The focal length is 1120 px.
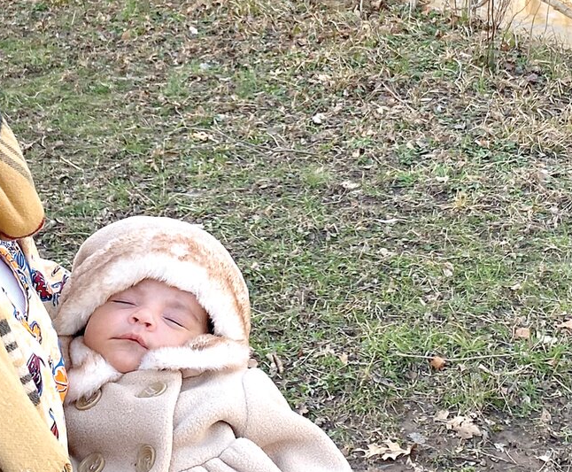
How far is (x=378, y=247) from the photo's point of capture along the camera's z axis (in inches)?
190

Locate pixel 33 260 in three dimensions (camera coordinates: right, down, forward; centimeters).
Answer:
(-41, 4, 184)

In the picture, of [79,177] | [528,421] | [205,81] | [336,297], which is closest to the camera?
[528,421]

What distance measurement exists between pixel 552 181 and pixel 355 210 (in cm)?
98

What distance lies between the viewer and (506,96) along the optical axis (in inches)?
254

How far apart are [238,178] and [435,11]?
290cm

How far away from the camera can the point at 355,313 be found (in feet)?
14.0

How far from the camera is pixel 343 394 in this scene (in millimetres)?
3821

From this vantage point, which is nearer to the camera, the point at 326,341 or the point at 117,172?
the point at 326,341

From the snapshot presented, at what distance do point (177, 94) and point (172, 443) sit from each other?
17.2ft

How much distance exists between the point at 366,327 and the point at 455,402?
54 cm

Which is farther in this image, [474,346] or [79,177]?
[79,177]

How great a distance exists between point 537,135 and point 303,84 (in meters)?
1.59

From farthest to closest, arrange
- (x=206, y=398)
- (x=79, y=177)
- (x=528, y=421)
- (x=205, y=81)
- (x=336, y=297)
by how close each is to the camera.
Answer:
(x=205, y=81) > (x=79, y=177) > (x=336, y=297) > (x=528, y=421) > (x=206, y=398)

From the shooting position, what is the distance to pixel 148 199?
17.5ft

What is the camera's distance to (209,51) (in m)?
7.60

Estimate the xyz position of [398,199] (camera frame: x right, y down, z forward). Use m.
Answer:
(0.53, -0.17, 5.27)

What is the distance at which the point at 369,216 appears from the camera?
511 centimetres

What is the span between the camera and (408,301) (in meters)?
4.33

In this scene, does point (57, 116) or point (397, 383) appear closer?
point (397, 383)

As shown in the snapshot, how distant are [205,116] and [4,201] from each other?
4.83 m

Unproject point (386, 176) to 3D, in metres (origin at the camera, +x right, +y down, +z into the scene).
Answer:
(0.49, -0.29, 5.52)

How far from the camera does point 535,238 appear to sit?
482 centimetres
